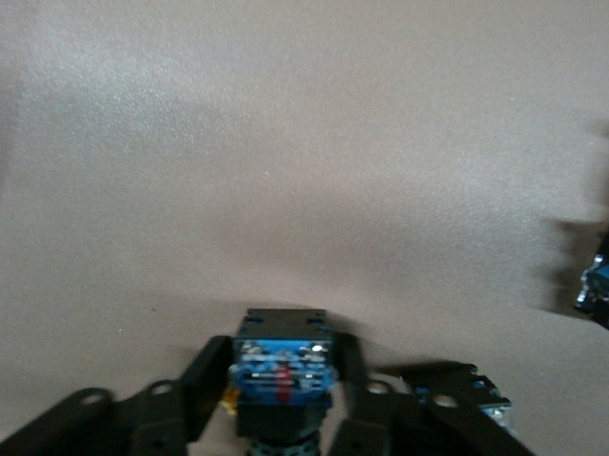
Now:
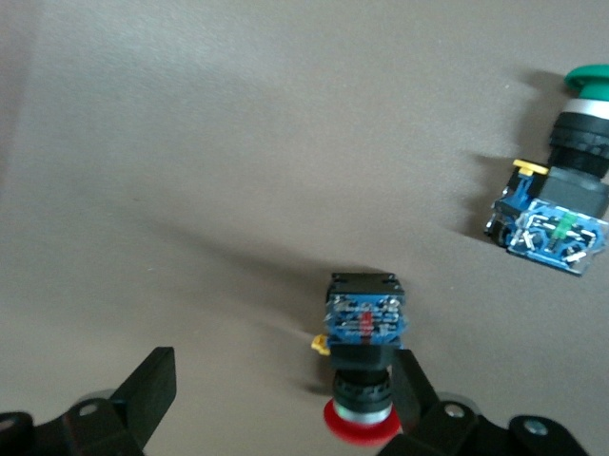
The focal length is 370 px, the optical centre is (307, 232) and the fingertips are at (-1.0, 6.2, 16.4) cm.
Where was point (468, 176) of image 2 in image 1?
[551, 245]
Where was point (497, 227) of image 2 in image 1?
[592, 302]
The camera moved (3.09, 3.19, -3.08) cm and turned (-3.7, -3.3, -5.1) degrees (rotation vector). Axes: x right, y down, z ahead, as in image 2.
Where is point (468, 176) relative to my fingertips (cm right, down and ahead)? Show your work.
Match in image 1: (551, 245)
Lens distortion: small
Without the rotation = (551, 245) rotated by (3.7, 3.3, 5.1) degrees = (581, 245)
Parallax in x = 581 − 468 = 113 px
Pixels from centre = 581 − 307 = 274 px
Depth = (focal length × move right − pixels from centre × move ahead) / parallax = (370 × 3.09 − 274 × (-3.08)) / 113 = (1143.3 − (-843.92)) / 113 = 1987.22 / 113 = 17.6 cm
Right of the camera = (x − centre x) × depth / focal length = (468 − 307) × 17.6 / 370 = 7.7 cm
Down from the camera = (y − centre y) × depth / focal length = (176 − 232) × 17.6 / 370 = -2.7 cm
From the fingertips = (right, down, depth) − fingertips = (7.7, -2.7, 17.6) − (-1.0, 6.2, 16.4) = (8.7, -8.9, 1.2) cm
Between the fingers? no
